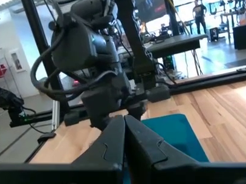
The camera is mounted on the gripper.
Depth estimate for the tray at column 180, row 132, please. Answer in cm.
43.6 cm
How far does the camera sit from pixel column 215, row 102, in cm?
60.1 cm
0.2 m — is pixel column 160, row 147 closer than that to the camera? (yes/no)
yes
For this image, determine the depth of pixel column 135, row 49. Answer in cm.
63.8 cm
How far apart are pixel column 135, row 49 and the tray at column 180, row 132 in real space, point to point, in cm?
31.4 cm
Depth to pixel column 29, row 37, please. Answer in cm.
480.7 cm
